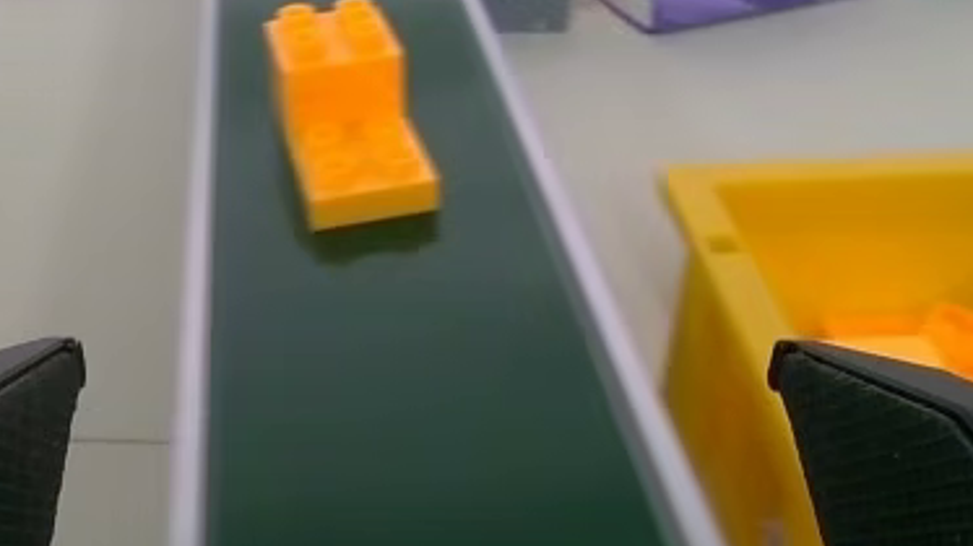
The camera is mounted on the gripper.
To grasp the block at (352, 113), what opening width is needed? 3.4 cm
